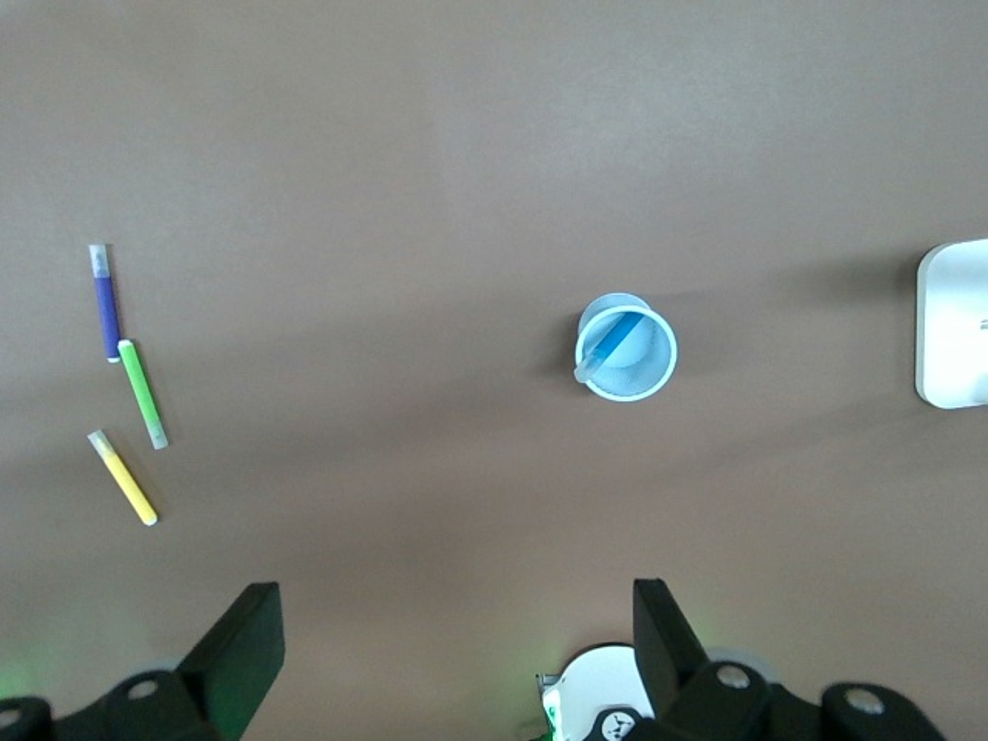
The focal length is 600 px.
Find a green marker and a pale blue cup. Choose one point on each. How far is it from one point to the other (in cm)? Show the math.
Green marker: pixel (128, 354), depth ≈ 67.1 cm
Pale blue cup: pixel (639, 366), depth ≈ 61.4 cm
Difference in the image plane ≈ 56.4 cm
Depth difference = 67.1 - 61.4 = 5.7 cm
Distance = √(difference in the image plane² + depth difference²) = √(56.4² + 5.7²) = 56.7 cm
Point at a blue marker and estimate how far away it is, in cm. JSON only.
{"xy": [605, 348], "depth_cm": 59.2}
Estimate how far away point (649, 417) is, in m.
0.659
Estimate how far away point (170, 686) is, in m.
0.105
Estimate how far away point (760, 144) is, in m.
0.573
